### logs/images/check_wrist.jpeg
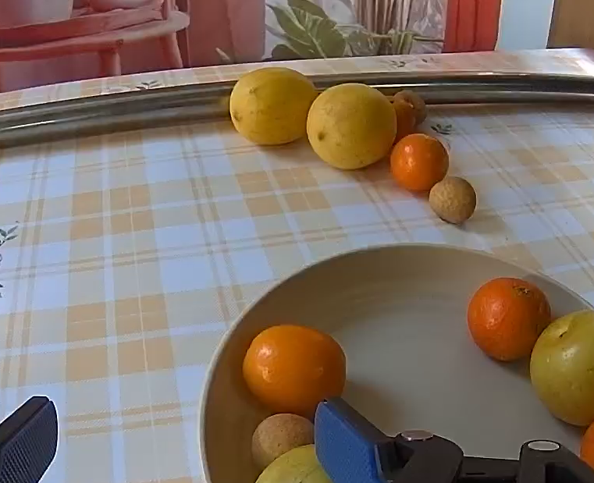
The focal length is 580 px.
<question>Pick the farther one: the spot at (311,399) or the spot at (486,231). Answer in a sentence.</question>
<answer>Measured from the camera, the farther of the spot at (311,399) and the spot at (486,231) is the spot at (486,231).</answer>
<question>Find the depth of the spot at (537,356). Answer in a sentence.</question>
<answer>The spot at (537,356) lies at roughly 22.5 cm from the camera.</answer>
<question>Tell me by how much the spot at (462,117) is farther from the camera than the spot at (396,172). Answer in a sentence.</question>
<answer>The depth gap between the spot at (396,172) and the farther spot at (462,117) is 10.2 cm.</answer>
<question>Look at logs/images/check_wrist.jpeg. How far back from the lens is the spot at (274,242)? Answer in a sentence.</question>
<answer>The spot at (274,242) lies at roughly 32.2 cm from the camera.</answer>
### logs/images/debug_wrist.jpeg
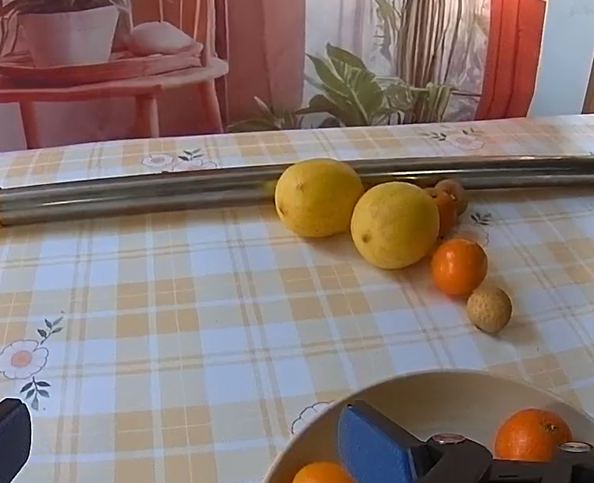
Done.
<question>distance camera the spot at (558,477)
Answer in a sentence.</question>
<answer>Relative to the camera, the spot at (558,477) sits at a depth of 8.5 cm.</answer>
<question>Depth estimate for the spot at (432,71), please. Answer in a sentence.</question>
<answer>The z-distance from the camera to the spot at (432,71) is 85.1 cm.</answer>
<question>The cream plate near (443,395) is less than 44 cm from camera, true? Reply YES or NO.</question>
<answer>YES</answer>
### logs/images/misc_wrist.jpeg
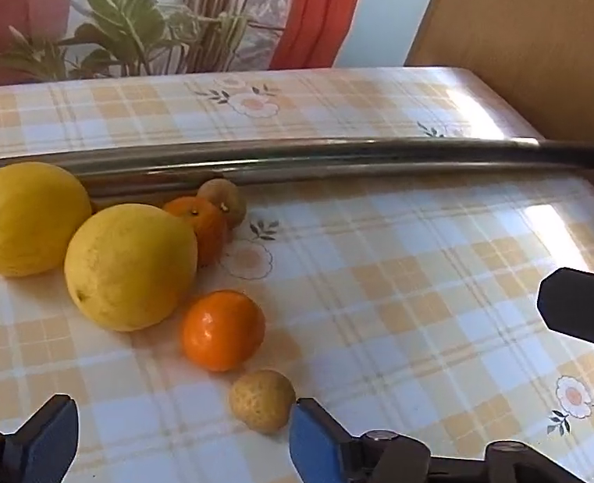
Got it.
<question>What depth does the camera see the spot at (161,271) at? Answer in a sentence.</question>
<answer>The distance from the camera to the spot at (161,271) comes out to 24.2 cm.</answer>
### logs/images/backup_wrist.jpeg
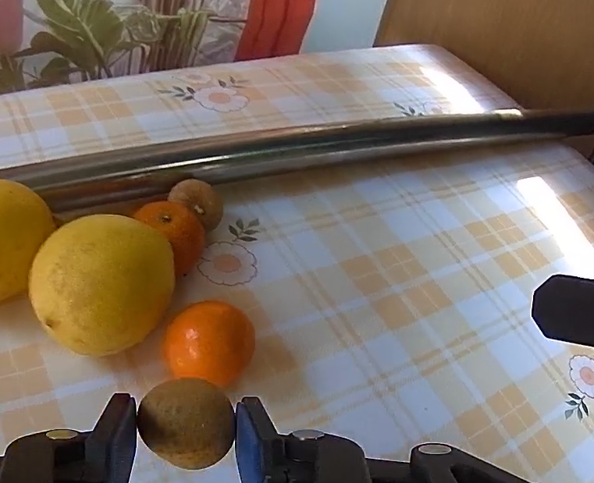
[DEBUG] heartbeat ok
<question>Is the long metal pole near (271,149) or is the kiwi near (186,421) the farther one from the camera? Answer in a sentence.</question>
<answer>Of the long metal pole near (271,149) and the kiwi near (186,421), the camera is farther from the long metal pole.</answer>
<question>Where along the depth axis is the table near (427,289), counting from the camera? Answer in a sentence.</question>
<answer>The picture puts the table near (427,289) at a depth of 32.1 cm.</answer>
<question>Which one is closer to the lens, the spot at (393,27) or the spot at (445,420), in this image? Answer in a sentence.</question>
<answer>Between the spot at (393,27) and the spot at (445,420), the one that comes first in depth is the spot at (445,420).</answer>
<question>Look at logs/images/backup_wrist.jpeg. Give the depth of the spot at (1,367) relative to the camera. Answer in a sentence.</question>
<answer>The spot at (1,367) has a depth from the camera of 21.5 cm.</answer>
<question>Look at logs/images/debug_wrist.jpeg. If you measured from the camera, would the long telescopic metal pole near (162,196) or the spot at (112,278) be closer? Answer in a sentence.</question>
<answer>Between the spot at (112,278) and the long telescopic metal pole near (162,196), the nearer to the camera turns out to be the spot at (112,278).</answer>
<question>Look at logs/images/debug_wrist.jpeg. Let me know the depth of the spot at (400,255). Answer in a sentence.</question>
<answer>Relative to the camera, the spot at (400,255) sits at a depth of 36.7 cm.</answer>
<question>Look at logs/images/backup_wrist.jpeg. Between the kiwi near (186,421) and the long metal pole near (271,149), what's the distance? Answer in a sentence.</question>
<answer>The vector from the kiwi near (186,421) to the long metal pole near (271,149) has a length of 23.1 cm.</answer>
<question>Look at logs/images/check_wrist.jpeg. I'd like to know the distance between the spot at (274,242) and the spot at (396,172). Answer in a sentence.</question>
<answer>The direct distance between the spot at (274,242) and the spot at (396,172) works out to 9.7 cm.</answer>
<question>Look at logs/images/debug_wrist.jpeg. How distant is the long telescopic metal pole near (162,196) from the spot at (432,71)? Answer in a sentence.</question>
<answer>Taking depth into account, the spot at (432,71) and the long telescopic metal pole near (162,196) are 57.5 cm apart.</answer>
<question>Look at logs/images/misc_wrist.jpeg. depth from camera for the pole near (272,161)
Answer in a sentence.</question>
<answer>Looking through the camera, the pole near (272,161) is about 35.6 cm away.</answer>
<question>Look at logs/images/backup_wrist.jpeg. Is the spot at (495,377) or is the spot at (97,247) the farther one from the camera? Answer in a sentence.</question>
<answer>Of the spot at (495,377) and the spot at (97,247), the one farther from the camera is the spot at (495,377).</answer>
